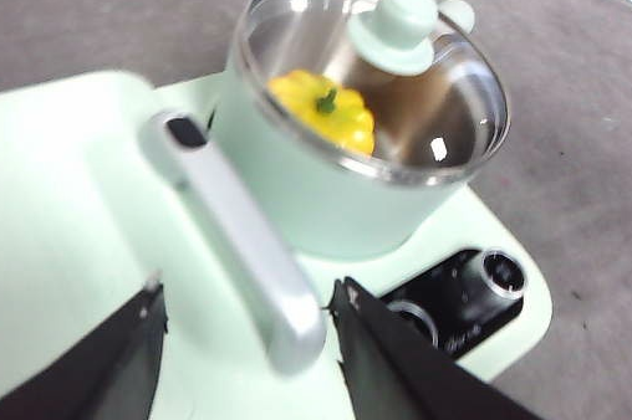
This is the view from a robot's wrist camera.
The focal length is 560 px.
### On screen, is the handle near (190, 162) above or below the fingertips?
Above.

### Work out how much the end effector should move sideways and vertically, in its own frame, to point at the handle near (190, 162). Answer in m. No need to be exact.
Left 0.03 metres; down 0.02 metres.

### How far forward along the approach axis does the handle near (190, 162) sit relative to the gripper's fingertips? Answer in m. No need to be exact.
About 0.14 metres.

